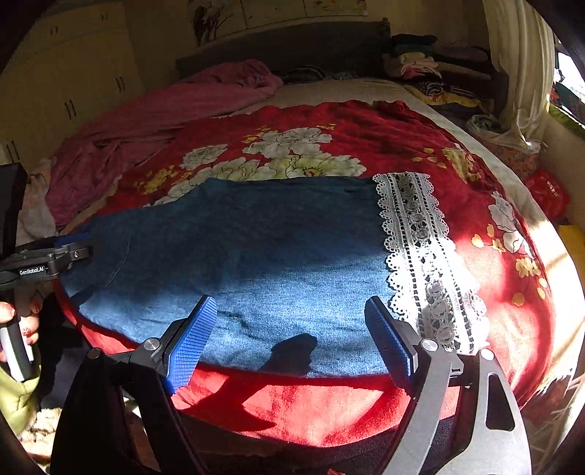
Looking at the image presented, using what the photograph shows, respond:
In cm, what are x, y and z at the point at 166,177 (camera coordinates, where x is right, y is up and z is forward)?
(-26.6, 13.5, 41.5)

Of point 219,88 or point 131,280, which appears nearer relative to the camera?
point 131,280

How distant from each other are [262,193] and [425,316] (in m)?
0.22

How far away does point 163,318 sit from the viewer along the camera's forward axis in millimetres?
177

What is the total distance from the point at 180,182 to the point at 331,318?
36.5cm

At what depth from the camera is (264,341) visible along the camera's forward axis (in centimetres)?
14.9

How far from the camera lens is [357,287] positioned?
16.5 cm

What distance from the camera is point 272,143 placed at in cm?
41.2

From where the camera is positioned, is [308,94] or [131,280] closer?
[131,280]

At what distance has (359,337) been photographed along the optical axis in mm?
141

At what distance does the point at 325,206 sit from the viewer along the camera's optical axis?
22.9 cm

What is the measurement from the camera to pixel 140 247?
24.5 cm

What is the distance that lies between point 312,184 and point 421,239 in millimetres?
140

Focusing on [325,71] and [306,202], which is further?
[325,71]

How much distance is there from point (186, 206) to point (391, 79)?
1.93m

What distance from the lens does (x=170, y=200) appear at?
335 mm

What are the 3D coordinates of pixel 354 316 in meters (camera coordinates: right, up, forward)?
(0.046, -0.056, 0.152)

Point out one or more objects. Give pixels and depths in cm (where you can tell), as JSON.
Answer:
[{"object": "pants", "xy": [255, 249], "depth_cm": 20.9}, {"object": "lace hem", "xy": [420, 255]}]
